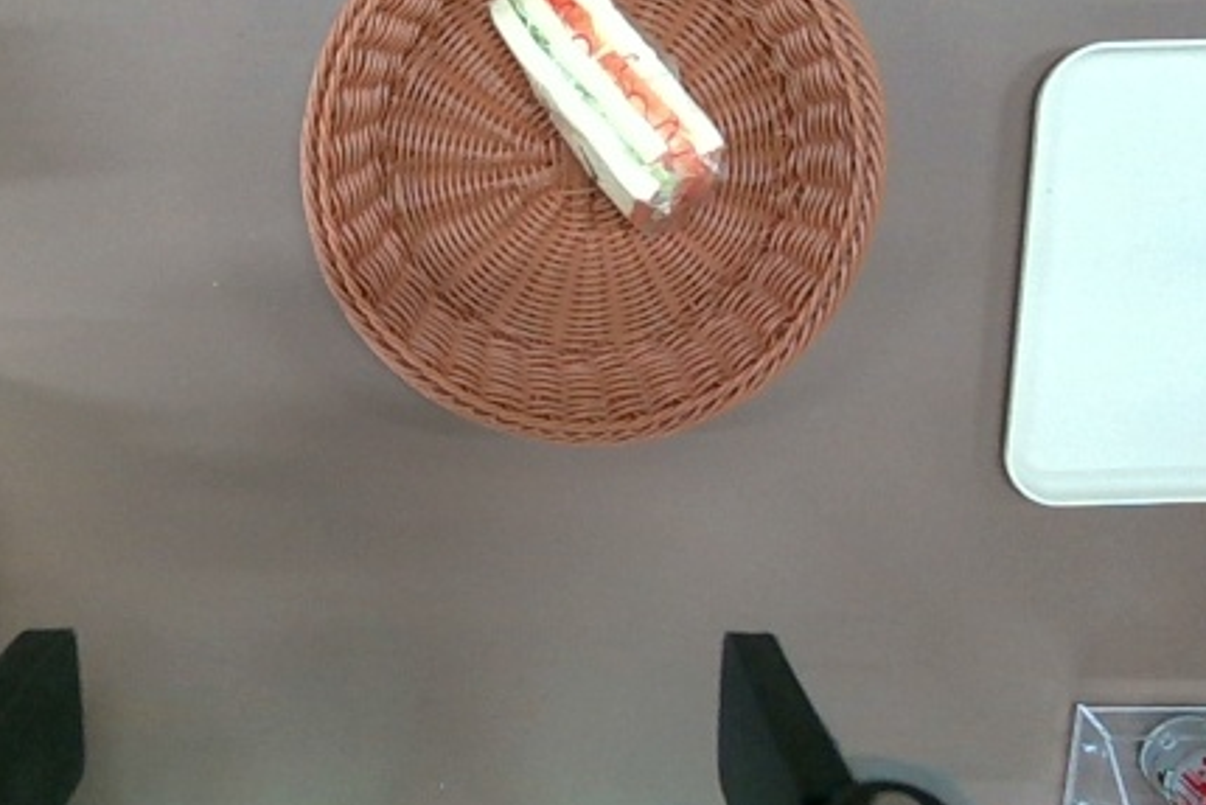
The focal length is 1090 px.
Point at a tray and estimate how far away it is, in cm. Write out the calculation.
Pixel: (1196, 354)
Endpoints: (1191, 43), (1191, 500)
Size in the image = 500 − 43 = 457 px
True size ≈ 26.6 cm
Depth = focal length × true size / size in the image = 1090 × 26.6 / 457 = 63.4 cm
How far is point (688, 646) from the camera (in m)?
0.67
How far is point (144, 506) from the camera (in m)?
0.66
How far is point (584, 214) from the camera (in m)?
0.60
